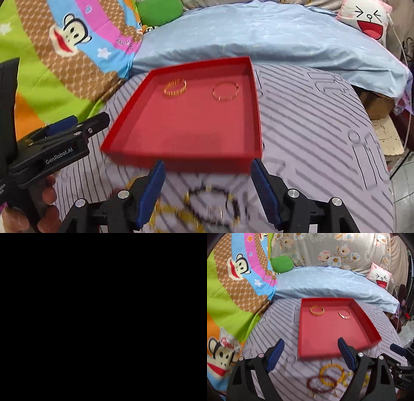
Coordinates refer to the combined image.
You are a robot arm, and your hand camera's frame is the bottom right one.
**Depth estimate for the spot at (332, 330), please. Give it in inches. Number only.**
10.2

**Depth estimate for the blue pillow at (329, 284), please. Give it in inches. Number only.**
19.4

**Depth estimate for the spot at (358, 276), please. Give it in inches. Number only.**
33.5

